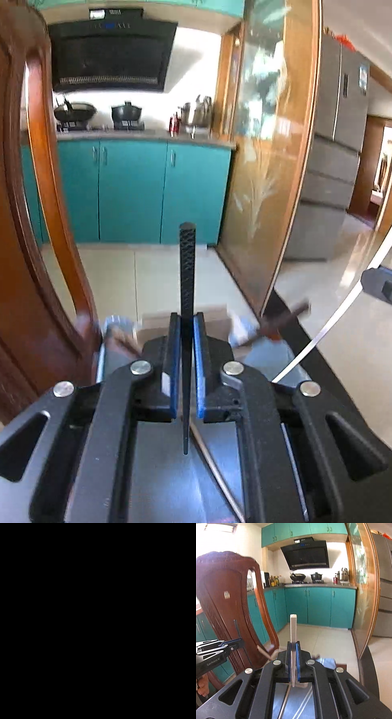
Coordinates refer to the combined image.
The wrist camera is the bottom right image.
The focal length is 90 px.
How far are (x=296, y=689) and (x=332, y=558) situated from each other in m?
2.216

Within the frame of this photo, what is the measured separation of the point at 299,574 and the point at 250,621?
1579mm

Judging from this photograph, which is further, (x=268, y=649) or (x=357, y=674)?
(x=357, y=674)

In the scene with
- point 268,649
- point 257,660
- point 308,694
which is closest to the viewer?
point 308,694

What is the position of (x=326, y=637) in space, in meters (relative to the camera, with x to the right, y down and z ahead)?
(0.526, 0.260, 1.442)

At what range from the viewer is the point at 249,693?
0.049 meters

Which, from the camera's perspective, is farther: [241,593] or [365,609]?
[365,609]

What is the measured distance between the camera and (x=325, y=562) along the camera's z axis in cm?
154.5

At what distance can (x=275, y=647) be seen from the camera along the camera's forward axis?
1.643ft

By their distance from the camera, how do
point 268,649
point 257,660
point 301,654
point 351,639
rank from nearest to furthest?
point 301,654, point 257,660, point 268,649, point 351,639

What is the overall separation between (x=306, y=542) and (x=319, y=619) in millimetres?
1525

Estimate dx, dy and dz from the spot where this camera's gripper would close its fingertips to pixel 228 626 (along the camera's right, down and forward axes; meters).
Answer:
(-0.242, -0.014, 0.149)

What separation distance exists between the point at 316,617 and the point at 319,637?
410 mm

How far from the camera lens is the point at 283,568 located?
2005mm

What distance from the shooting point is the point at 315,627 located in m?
1.746

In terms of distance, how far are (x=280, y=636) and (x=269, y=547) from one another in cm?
197.4

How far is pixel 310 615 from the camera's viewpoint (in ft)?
5.621

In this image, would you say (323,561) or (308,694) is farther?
(323,561)

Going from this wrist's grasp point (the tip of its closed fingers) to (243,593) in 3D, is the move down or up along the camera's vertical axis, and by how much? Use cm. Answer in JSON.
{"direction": "up", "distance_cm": 15.4}

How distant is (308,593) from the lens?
1565 mm

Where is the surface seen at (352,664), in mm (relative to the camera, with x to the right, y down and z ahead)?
(683, 511, 847)

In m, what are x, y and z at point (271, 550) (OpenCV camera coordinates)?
(-0.568, -1.783, 1.816)

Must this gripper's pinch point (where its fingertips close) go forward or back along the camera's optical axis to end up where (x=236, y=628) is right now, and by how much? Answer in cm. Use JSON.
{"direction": "forward", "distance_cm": 18.1}

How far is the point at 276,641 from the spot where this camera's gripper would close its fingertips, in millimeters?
403

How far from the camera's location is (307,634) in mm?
1572

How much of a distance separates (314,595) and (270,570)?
4.146 ft

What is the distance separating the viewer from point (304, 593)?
1.595 meters
